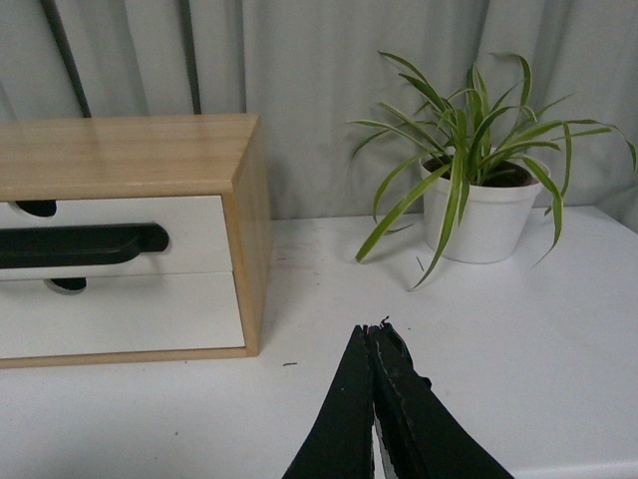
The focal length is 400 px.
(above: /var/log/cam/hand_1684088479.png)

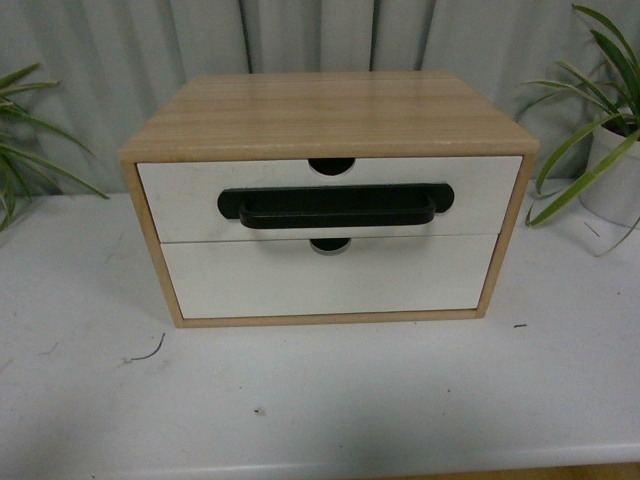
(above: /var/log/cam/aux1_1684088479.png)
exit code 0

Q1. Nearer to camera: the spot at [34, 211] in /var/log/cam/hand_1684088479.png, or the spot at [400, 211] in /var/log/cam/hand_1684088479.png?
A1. spot at [34, 211] in /var/log/cam/hand_1684088479.png

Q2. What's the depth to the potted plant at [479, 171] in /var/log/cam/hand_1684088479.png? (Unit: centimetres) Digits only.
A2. 56.6

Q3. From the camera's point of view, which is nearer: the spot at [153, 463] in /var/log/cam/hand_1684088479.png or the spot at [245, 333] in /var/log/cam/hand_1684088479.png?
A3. spot at [153, 463] in /var/log/cam/hand_1684088479.png

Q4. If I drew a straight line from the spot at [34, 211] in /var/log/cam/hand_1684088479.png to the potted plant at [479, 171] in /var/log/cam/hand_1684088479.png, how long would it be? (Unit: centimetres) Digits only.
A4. 53.3

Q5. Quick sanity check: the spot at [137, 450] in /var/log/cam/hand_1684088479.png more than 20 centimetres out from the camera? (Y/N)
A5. Y

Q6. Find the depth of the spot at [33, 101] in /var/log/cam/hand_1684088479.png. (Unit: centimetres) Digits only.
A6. 54.9

